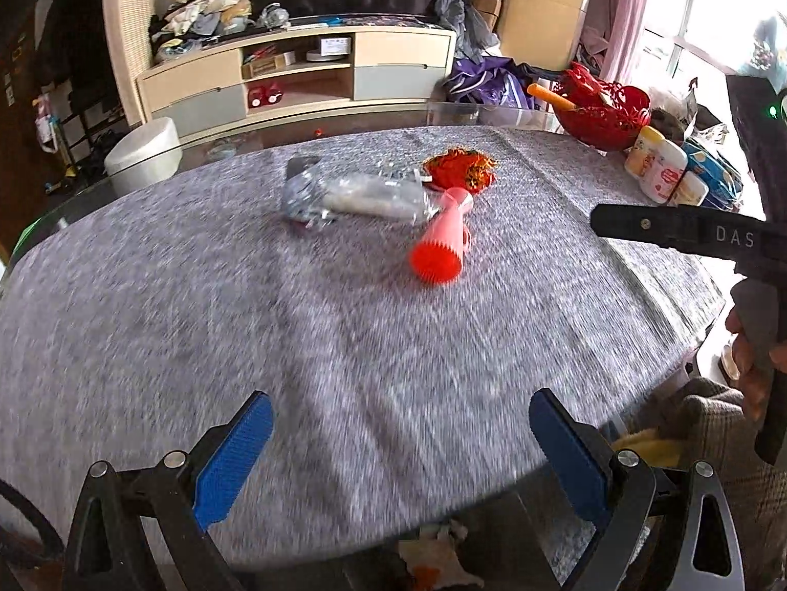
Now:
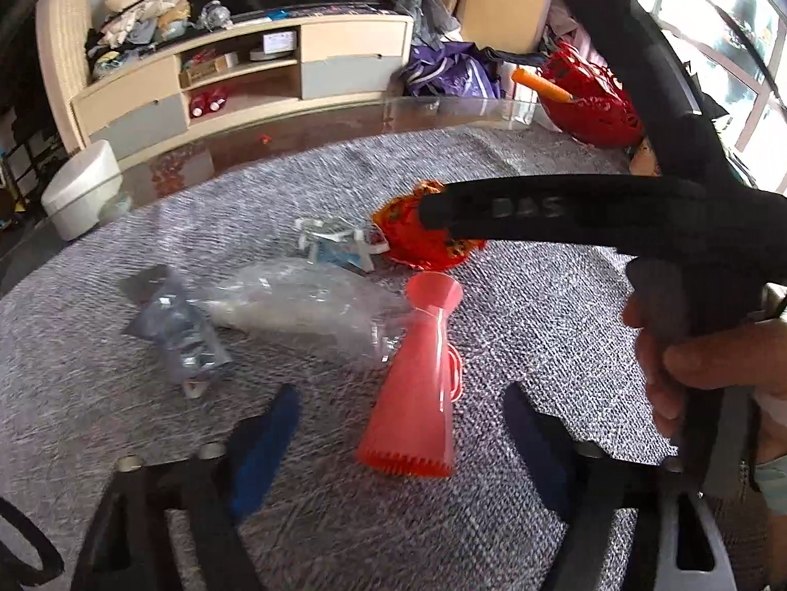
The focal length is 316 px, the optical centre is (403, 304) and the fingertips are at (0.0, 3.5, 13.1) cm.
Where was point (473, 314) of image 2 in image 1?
[480, 220]
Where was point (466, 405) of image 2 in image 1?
[472, 257]
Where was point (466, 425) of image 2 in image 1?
[472, 267]
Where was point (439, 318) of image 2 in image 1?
[459, 208]
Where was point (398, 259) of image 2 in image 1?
[437, 186]
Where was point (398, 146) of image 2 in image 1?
[440, 134]
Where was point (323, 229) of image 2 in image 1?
[392, 169]
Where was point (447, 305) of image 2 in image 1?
[464, 205]
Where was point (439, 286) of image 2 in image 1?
[459, 194]
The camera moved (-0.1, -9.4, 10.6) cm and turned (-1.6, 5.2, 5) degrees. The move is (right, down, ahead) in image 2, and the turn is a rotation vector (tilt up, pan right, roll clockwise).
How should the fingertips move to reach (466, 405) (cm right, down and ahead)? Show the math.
In image 1: (472, 257)
Lens distortion: small
Corrected for the turn = (472, 257) rotated by (1.6, -5.2, -5) degrees = (438, 244)
Disparity in y = 244 - 405 = -161 px
Pixels from centre = 244 - 304 = -60 px
Depth = (focal length · move down - pixels from centre · move ahead) / disparity = (316 · (-9.4) - (-60) · 10.6) / (-161) = (-2970.4 - (-636)) / (-161) = -2334.4 / (-161) = 14.5 cm
Right of the camera ≈ 3.0 cm
Down from the camera ≈ 4.9 cm
From the fingertips = (right, down, depth) - fingertips = (3.0, 4.9, 14.5) - (0.0, 3.5, 13.1) = (3.0, 1.4, 1.4) cm
Between the fingers? maybe
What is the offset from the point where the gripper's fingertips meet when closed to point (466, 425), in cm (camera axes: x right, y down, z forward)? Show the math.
In image 1: (472, 267)
Lens distortion: small
Corrected for the turn = (472, 267) rotated by (1.6, -5.2, -5) degrees = (439, 254)
Disparity in y = 254 - 425 = -171 px
Pixels from centre = 254 - 304 = -50 px
Depth = (focal length · move down - pixels from centre · move ahead) / disparity = (316 · (-9.4) - (-50) · 10.6) / (-171) = (-2970.4 - (-530)) / (-171) = -2440.4 / (-171) = 14.3 cm
Right of the camera ≈ 3.1 cm
Down from the camera ≈ 5.9 cm
From the fingertips = (right, down, depth) - fingertips = (3.1, 5.9, 14.3) - (0.0, 3.5, 13.1) = (3.1, 2.4, 1.2) cm
Between the fingers? no
